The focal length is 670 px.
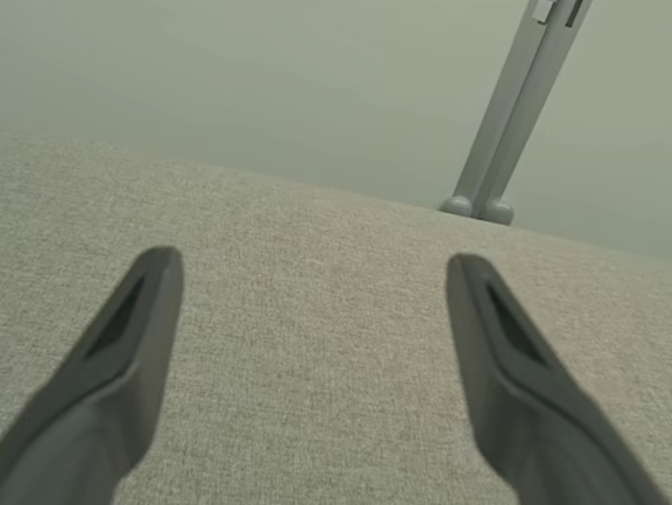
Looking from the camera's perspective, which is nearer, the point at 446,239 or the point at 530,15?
the point at 446,239

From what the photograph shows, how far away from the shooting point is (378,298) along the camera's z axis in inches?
12.97

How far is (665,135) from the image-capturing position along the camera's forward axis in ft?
2.23

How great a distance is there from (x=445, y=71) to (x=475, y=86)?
0.03m

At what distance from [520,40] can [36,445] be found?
0.62 m

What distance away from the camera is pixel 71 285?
284 mm

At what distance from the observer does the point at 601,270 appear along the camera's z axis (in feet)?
1.41

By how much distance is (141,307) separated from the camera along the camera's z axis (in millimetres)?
94

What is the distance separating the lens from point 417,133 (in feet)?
2.18

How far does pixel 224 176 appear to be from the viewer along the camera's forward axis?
0.40m

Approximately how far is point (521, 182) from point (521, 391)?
64.1cm

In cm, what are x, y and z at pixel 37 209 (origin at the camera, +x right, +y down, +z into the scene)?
(-14.9, -2.1, 32.4)

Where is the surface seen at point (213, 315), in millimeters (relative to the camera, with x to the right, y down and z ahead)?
(-54, 28, 289)

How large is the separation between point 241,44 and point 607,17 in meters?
0.33

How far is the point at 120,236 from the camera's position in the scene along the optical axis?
0.32 metres

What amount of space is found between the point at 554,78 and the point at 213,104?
32.3 cm

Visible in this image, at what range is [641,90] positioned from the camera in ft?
2.15

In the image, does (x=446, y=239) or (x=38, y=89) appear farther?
(x=38, y=89)

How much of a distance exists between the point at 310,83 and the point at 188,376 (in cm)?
42.8

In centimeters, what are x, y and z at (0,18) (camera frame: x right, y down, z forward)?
(-30.3, -21.1, 58.1)

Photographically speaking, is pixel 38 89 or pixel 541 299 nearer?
pixel 541 299
